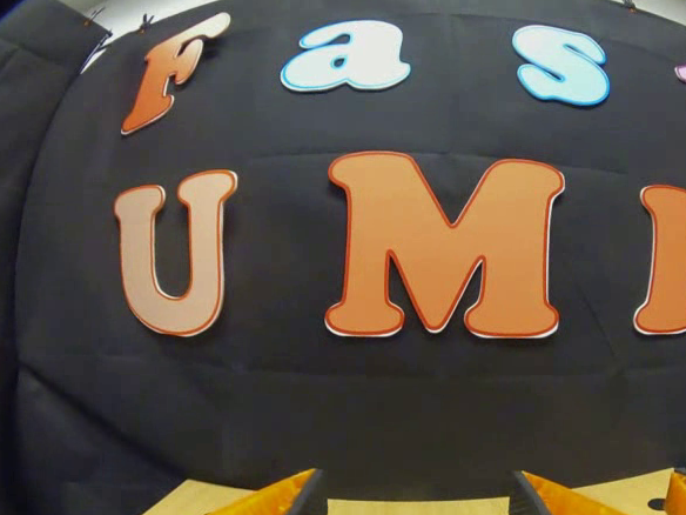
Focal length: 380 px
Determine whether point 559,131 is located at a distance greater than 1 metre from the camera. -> No
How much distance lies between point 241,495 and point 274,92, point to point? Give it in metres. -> 0.94 metres
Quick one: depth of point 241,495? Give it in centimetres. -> 65 centimetres
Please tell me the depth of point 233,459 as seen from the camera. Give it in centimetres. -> 67 centimetres
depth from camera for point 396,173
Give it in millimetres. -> 590 millimetres
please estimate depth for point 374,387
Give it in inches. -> 24 inches
